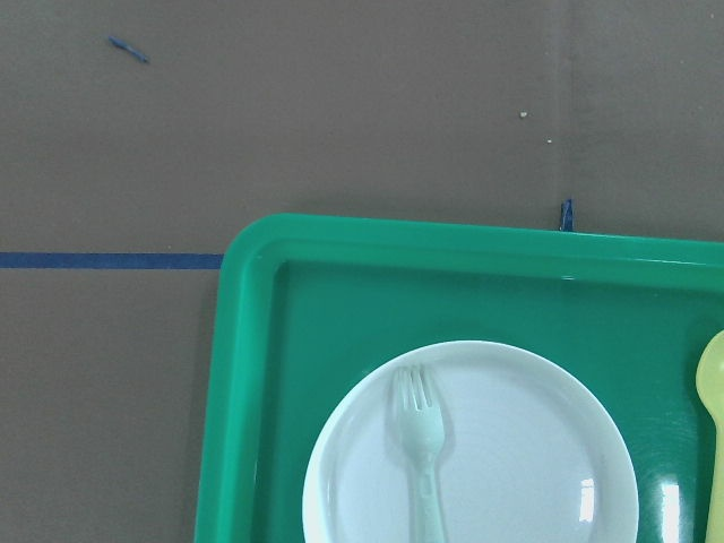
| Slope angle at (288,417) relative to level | 3° |
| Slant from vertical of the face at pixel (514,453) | 84° |
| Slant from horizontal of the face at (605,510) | 35° |
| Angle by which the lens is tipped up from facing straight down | 3° |
